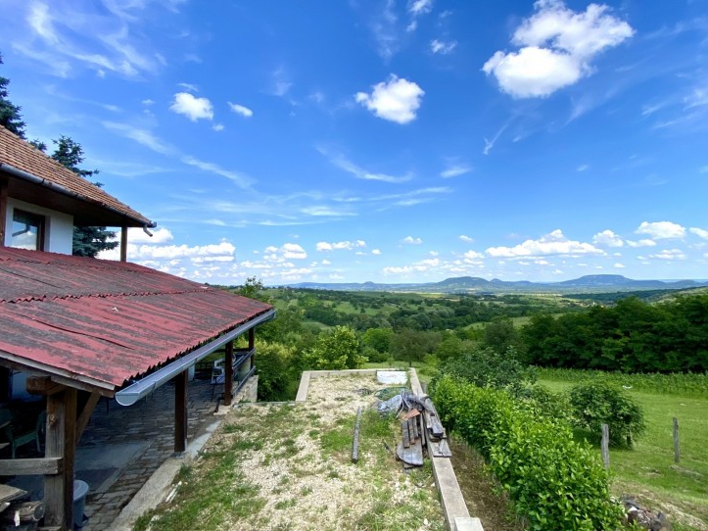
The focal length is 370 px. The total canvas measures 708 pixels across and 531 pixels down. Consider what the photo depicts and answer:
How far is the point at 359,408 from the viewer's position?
819cm

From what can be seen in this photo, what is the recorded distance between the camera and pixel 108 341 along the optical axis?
3193 millimetres

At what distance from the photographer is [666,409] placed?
18.4 m

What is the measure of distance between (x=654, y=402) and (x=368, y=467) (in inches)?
916

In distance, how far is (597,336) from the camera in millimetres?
35275

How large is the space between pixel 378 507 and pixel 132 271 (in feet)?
24.5

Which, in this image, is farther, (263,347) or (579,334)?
(579,334)

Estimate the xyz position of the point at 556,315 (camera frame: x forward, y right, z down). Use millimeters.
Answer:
(43298, 24317, 6086)

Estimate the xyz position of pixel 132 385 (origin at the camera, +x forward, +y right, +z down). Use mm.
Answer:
(2652, -1565, 853)

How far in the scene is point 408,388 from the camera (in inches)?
394

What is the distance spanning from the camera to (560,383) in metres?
28.0

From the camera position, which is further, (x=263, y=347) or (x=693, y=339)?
(x=693, y=339)

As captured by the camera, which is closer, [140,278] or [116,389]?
[116,389]

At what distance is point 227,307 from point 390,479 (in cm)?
448

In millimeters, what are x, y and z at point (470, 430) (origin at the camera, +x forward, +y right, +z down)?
(6272, 2015, 2850)

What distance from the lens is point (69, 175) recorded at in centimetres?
804

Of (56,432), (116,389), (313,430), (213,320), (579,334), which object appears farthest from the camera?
(579,334)

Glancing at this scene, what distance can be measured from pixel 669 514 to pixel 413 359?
34753 mm

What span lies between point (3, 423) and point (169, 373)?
194 cm

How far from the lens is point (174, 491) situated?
479 centimetres

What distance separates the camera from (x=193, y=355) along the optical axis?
384cm

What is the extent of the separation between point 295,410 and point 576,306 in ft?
272

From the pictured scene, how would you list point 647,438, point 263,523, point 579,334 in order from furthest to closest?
point 579,334
point 647,438
point 263,523
